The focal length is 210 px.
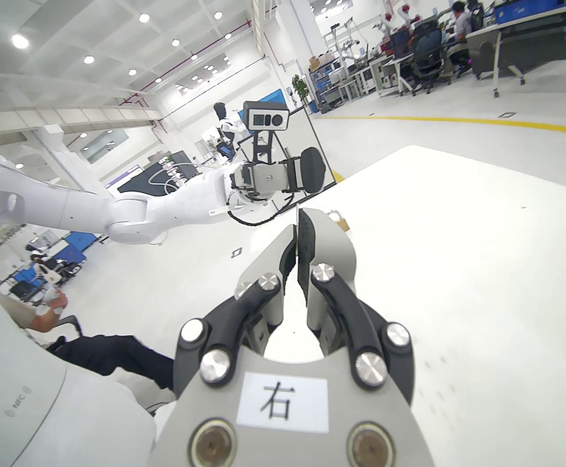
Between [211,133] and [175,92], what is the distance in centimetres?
152.9

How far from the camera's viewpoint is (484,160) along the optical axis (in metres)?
1.484

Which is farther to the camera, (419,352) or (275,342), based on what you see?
(275,342)

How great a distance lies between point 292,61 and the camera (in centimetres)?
595.1

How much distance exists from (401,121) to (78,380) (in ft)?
12.526

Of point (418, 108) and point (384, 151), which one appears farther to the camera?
point (418, 108)

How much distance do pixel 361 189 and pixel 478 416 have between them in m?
0.516

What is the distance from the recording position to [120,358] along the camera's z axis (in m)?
0.985

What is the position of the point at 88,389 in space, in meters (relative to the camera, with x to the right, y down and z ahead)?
(-0.308, 0.260, 0.284)

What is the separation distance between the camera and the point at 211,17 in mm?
4514

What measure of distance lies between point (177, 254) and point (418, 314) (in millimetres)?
3644

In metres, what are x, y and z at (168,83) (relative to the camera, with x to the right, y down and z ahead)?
(-3.410, -4.081, 5.811)

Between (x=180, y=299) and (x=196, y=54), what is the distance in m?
6.838

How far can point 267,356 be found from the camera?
34.6 centimetres

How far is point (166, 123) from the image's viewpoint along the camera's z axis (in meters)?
6.023

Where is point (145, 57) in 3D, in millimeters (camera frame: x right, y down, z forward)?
(-3342, -3971, 4621)

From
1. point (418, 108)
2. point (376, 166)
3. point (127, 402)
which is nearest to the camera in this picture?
point (127, 402)

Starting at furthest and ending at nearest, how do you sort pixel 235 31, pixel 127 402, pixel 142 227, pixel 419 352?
pixel 235 31, pixel 142 227, pixel 127 402, pixel 419 352

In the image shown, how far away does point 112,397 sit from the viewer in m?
0.308

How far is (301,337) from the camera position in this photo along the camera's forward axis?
0.341 m

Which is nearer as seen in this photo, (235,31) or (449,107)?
(449,107)

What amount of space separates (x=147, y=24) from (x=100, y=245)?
5.899 meters

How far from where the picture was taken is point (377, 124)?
346.6 cm
